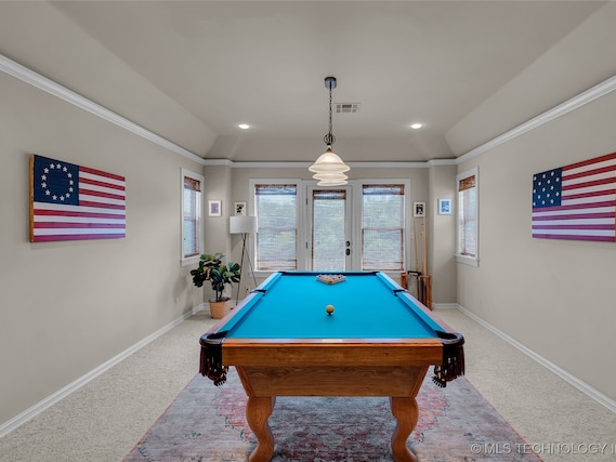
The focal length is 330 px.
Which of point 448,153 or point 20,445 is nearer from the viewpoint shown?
point 20,445

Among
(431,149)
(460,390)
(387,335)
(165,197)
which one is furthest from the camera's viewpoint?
(431,149)

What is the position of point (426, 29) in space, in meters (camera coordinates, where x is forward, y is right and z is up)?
(2.31, 0.85, 1.44)

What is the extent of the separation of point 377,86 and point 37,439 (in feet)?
12.5

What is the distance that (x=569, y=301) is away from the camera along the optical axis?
111 inches

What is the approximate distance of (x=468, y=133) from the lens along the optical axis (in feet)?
14.3

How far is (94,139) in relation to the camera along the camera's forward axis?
3.12 m

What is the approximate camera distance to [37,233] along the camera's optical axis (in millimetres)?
2510

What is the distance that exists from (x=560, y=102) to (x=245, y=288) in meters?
4.90

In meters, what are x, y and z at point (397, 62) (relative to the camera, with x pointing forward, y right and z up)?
(2.76, 0.77, 1.44)

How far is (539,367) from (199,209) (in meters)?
4.90

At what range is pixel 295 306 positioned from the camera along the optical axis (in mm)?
2313

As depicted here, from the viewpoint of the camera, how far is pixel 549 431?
6.93ft

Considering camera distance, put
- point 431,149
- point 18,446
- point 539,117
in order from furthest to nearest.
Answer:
point 431,149
point 539,117
point 18,446

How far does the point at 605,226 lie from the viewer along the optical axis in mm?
2418

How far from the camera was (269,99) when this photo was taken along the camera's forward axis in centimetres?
362

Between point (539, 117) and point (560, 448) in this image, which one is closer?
point (560, 448)

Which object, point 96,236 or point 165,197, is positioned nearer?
point 96,236

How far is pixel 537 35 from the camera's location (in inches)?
90.4

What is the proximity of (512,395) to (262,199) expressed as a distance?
4412mm

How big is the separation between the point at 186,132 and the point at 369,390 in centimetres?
398

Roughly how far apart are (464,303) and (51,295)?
5.08m

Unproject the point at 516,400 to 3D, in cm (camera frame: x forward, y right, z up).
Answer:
(249, 164, -133)
